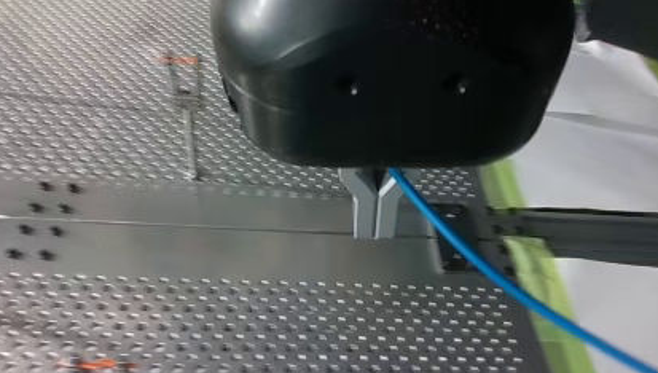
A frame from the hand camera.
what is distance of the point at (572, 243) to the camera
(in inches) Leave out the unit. 23.7
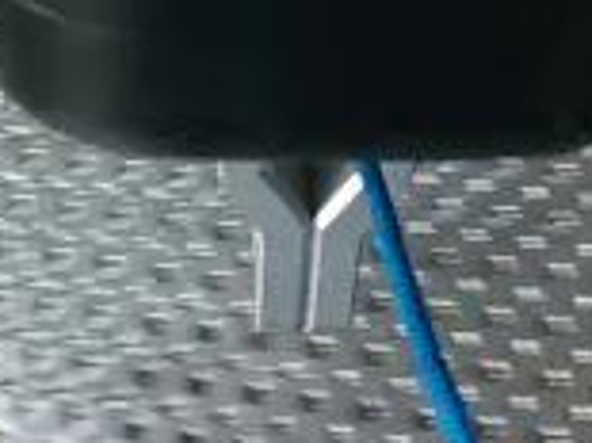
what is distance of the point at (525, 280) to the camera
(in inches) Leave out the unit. 16.7
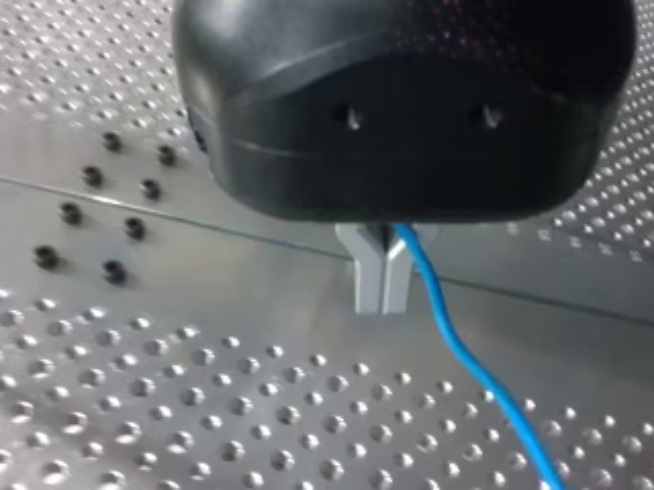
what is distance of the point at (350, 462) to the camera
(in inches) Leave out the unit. 9.9
